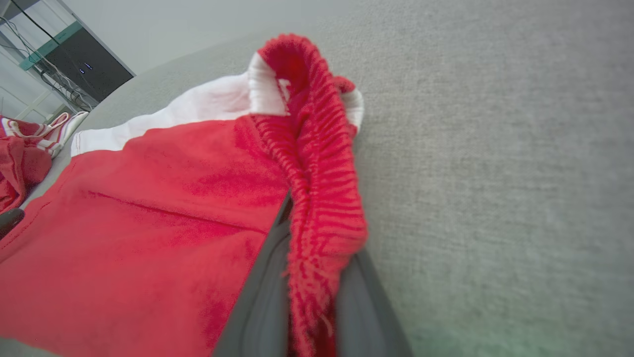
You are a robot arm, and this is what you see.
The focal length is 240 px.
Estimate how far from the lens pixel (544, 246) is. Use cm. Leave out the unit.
6.6

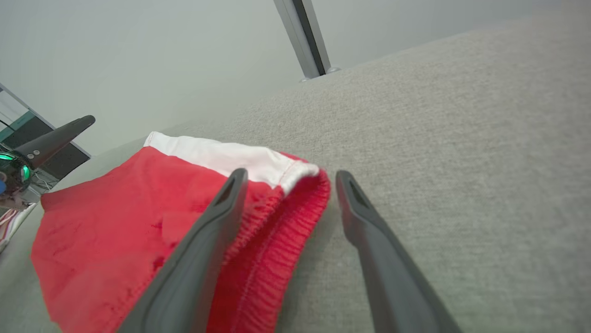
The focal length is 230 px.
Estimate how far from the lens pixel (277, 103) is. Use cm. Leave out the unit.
26.6

